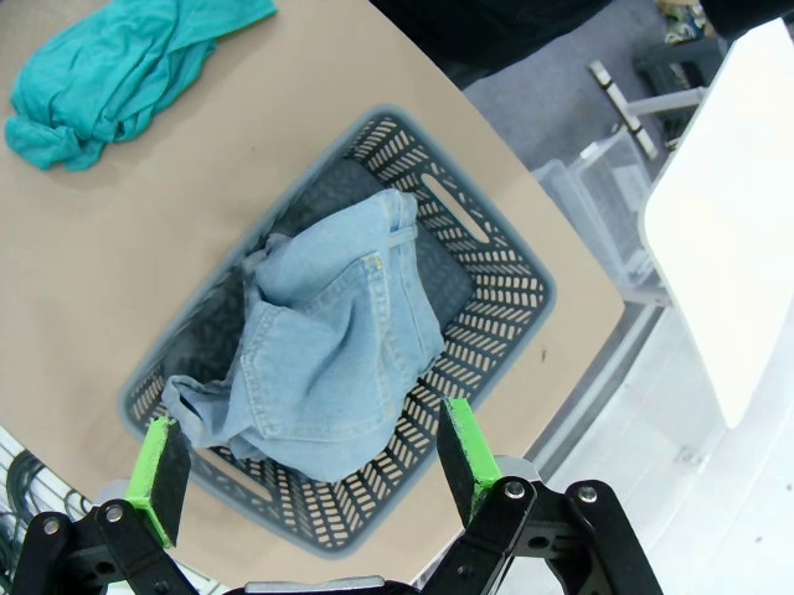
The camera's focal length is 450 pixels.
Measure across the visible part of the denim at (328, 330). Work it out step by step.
Physical span ≈ 26.0 cm
Endpoints: (248, 457), (413, 199)
Span in pixels = √((413 - 248)² + (457 - 199)²) = 306 px
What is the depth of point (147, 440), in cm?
11.0
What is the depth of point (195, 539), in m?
0.406
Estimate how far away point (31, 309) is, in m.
0.330
